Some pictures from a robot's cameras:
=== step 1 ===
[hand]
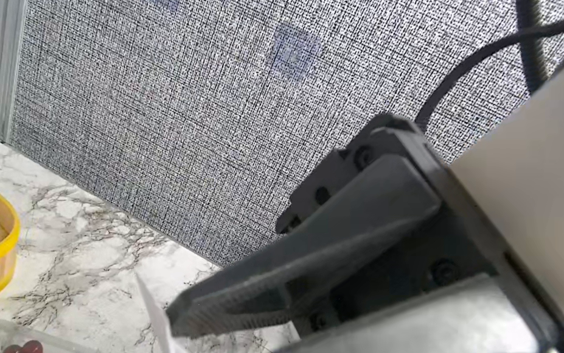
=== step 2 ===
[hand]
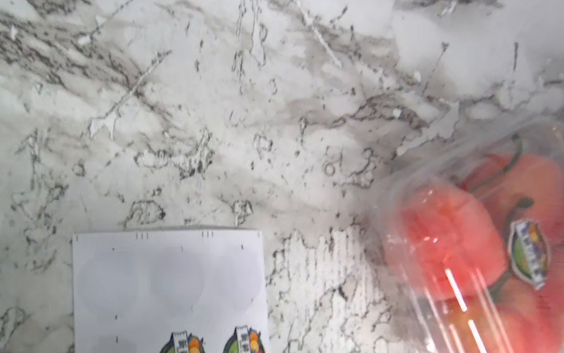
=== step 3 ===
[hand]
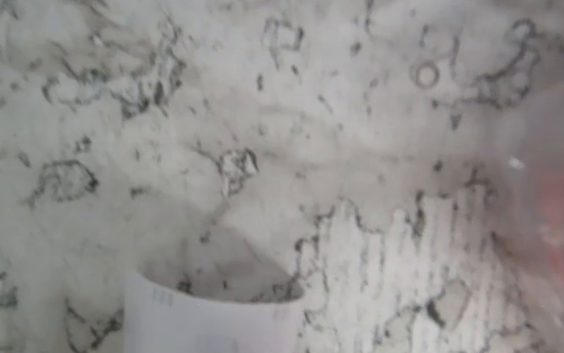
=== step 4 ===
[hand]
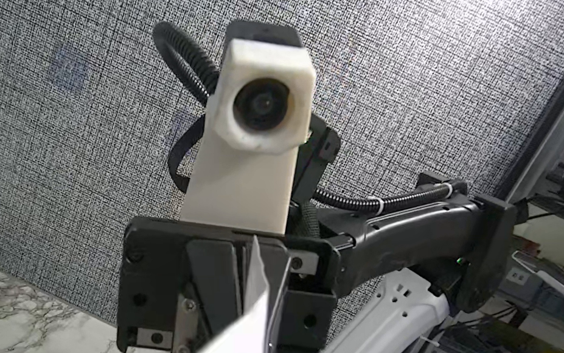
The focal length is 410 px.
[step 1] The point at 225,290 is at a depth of 0.109 metres.
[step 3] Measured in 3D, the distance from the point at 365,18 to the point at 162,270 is 0.067 metres.
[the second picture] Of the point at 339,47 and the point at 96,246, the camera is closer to the point at 96,246.
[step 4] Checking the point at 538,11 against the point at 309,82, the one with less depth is the point at 309,82.
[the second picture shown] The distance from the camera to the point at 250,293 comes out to 0.155 metres.
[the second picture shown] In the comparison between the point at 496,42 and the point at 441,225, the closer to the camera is the point at 441,225.
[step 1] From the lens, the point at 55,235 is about 0.535 metres away.
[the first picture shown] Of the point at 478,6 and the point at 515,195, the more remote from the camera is the point at 478,6.
